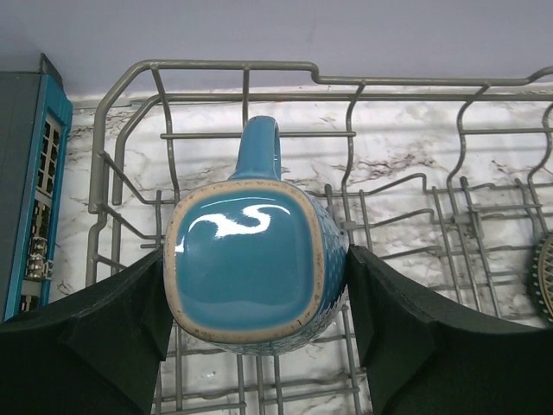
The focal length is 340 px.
camera range to point (163, 169): 29.4 centimeters
true distance point (345, 24) to point (498, 126): 19.7 centimeters
front-most of point (345, 24), point (391, 281): point (391, 281)
point (391, 281) / point (184, 27) distance: 25.0 centimeters
point (498, 126) depth from viewpoint: 34.5 centimeters
point (85, 207) observed depth: 27.8 centimeters
point (463, 346) range from camera: 5.6 centimeters
point (463, 346) to point (163, 169) dist: 27.9 centimeters
